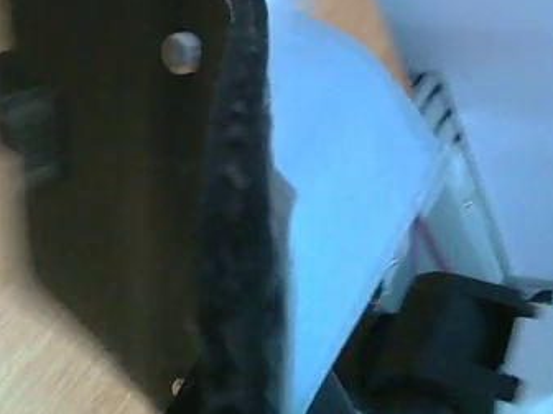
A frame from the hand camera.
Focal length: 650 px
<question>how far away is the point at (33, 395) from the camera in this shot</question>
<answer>30.6 cm</answer>
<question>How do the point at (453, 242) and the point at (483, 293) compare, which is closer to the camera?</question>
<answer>The point at (483, 293)</answer>
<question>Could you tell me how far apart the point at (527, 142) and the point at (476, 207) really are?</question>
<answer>8.8 cm</answer>
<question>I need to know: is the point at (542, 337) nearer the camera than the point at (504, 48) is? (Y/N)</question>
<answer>Y</answer>
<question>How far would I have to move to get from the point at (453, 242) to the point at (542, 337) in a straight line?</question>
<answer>31.3 cm</answer>
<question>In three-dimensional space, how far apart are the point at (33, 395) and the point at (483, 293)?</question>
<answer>23.5 cm</answer>
